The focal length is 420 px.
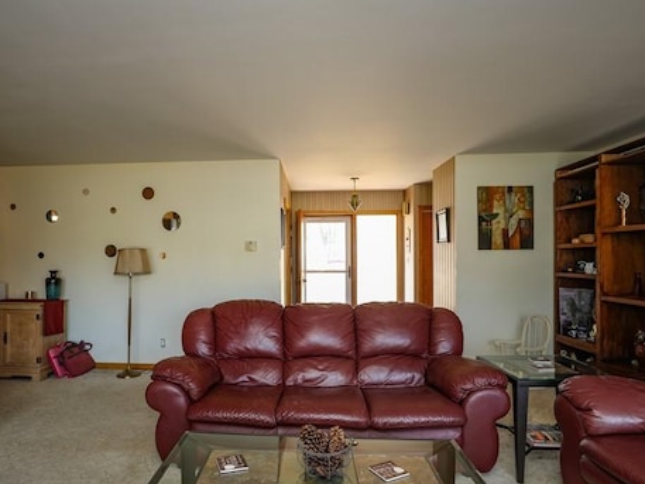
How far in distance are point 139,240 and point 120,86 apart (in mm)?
2525

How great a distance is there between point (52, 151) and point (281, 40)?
3359 mm

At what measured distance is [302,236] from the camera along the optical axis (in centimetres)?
776

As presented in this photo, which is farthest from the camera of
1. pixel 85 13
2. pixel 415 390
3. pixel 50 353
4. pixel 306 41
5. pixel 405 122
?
pixel 50 353

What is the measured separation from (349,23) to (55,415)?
3624 millimetres

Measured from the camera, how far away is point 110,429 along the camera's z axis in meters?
3.03

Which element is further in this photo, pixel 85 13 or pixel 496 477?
pixel 496 477

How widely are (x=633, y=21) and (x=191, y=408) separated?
122 inches

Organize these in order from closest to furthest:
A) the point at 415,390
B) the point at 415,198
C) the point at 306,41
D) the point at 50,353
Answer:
the point at 306,41
the point at 415,390
the point at 50,353
the point at 415,198

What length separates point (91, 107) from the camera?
3149 mm

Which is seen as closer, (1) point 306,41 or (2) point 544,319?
(1) point 306,41

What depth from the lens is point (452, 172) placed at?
16.7 ft

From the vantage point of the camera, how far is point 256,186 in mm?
4971

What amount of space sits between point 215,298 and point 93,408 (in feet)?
5.90

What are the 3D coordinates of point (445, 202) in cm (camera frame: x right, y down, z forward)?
(147, -47, 536)

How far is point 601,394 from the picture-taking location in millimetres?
2238

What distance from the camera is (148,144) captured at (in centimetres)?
419

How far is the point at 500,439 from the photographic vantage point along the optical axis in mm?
3068

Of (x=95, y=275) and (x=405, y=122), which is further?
(x=95, y=275)

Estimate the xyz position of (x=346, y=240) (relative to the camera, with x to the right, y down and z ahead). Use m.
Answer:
(0.41, -0.02, 7.81)

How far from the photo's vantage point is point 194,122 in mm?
3533

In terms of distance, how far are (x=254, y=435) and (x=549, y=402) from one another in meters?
2.86

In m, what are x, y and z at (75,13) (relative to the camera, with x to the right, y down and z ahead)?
(-1.17, -1.08, 1.94)
